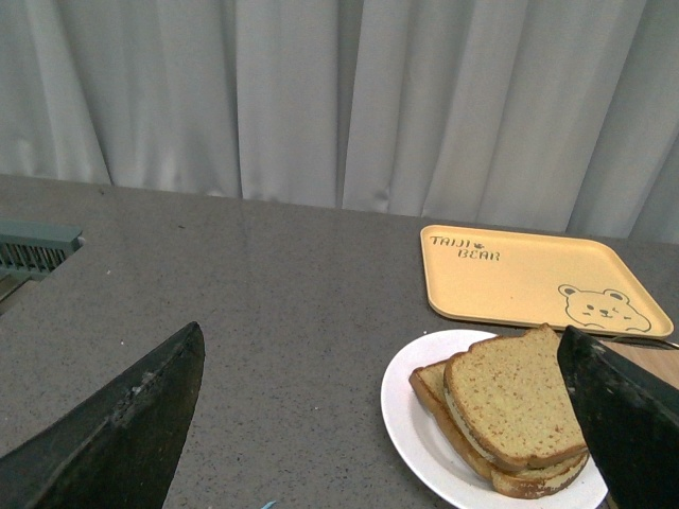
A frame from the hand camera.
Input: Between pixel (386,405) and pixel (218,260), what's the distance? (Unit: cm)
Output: My estimate is 34.6 centimeters.
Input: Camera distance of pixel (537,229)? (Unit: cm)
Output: Around 74.2 centimeters.
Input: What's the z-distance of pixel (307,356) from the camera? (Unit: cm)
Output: It's about 46.3 centimeters away.
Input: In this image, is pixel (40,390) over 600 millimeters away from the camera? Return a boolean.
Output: false
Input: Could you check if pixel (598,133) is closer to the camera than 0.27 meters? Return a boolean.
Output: false
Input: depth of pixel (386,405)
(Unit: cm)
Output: About 37.7 centimeters from the camera.
